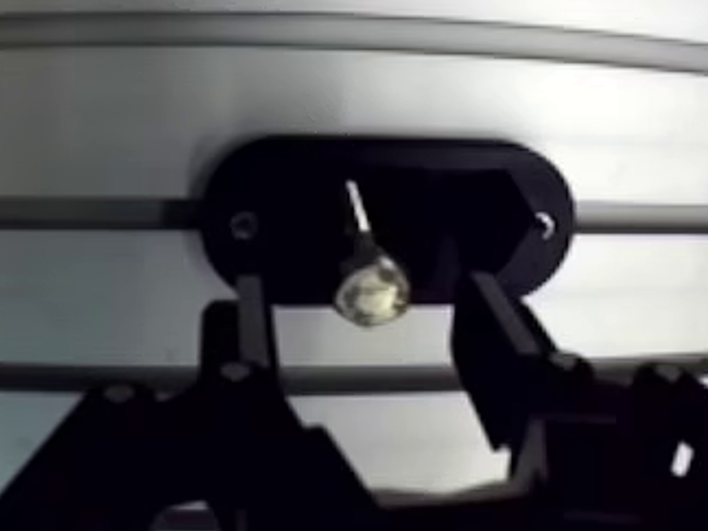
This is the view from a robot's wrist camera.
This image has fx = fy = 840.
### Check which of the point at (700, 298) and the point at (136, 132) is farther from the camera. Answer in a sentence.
Out of the point at (700, 298) and the point at (136, 132), the one further from the camera is the point at (700, 298).

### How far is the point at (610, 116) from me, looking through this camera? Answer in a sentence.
The point at (610, 116) lies at roughly 9.3 in from the camera.

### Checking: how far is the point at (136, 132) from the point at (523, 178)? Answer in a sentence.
In the real scene, the point at (136, 132) and the point at (523, 178) are separated by 4.1 in, point to point.

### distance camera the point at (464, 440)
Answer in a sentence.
The point at (464, 440) has a depth from the camera of 10.2 in.

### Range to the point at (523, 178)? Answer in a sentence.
The camera sees the point at (523, 178) at a depth of 8.9 in.

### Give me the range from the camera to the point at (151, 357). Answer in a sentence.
Along the camera's viewing axis, the point at (151, 357) is 9.2 in out.

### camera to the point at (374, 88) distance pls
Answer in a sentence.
The distance between the lens and the point at (374, 88) is 8.7 in.

